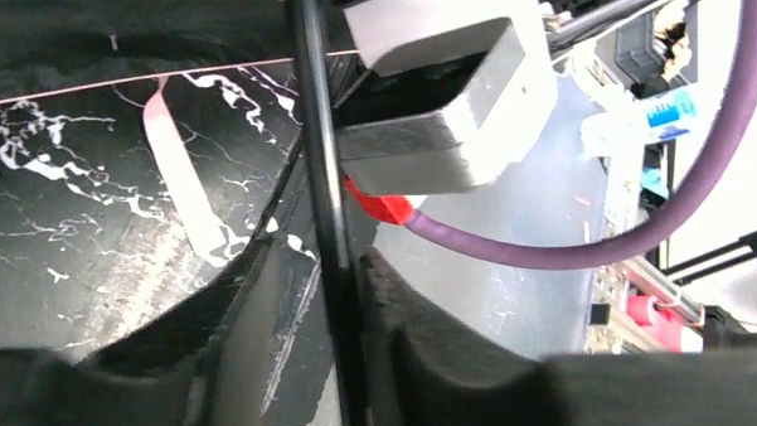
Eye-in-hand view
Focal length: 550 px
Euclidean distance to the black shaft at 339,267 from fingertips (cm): 3.5
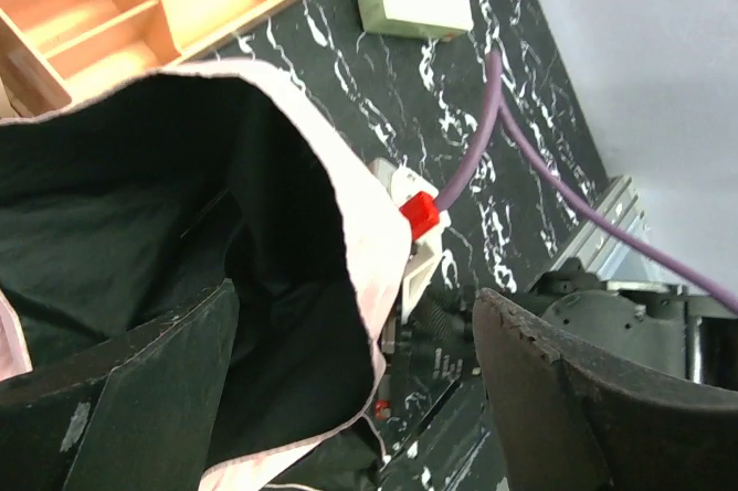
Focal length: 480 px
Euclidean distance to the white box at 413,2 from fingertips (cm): 35.0
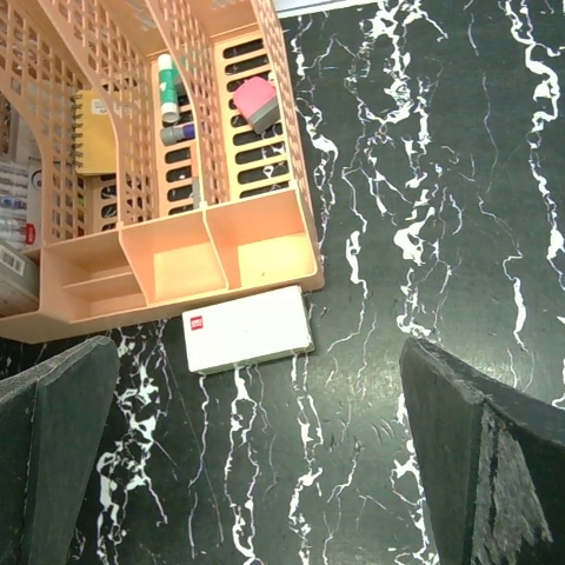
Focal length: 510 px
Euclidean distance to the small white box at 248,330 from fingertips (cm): 30.8
